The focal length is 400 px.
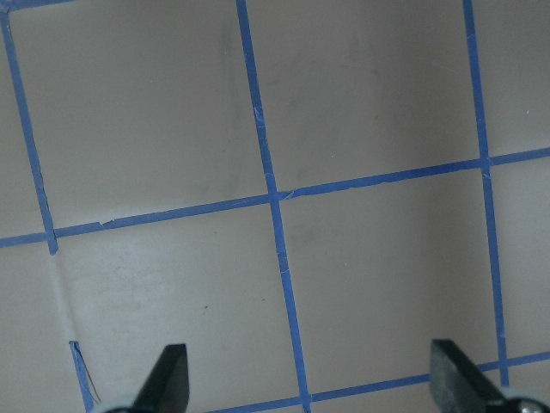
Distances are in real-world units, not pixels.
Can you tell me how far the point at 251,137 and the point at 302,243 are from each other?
0.131 metres

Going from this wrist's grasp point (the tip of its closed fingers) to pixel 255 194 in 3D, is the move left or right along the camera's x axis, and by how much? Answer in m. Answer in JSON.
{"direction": "left", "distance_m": 0.035}

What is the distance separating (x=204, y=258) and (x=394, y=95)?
274 millimetres

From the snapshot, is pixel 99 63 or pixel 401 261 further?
pixel 401 261

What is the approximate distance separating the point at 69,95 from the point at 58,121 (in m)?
0.029

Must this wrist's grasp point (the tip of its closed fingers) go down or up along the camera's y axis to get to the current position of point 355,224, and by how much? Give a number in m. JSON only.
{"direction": "up", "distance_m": 0.037}

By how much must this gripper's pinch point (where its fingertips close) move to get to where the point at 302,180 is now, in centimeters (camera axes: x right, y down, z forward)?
(1.7, -8.7, 28.0)

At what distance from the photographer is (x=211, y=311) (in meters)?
0.453

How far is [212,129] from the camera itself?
0.429 metres

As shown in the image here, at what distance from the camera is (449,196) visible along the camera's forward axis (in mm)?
448

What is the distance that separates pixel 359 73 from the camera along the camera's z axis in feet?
1.406

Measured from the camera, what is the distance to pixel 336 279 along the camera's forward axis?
1.491ft

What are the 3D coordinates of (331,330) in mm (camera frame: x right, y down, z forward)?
(63, 143, 461)

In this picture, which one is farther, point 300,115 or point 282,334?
point 282,334

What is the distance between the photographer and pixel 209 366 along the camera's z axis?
1.510 ft

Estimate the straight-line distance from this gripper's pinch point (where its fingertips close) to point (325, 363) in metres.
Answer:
0.333

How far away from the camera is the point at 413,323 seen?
1.523ft

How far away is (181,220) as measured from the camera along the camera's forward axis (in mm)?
440

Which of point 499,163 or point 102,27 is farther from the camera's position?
point 499,163

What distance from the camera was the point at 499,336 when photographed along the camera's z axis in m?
0.470

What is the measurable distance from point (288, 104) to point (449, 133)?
0.181m

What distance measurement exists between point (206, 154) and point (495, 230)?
1.103 feet

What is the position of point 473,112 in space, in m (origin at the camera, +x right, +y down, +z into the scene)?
(0.215, -0.103, 0.438)

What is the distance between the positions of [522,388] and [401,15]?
1.498 feet

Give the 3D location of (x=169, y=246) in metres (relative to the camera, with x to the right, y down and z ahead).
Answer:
(-0.118, 0.044, 0.442)
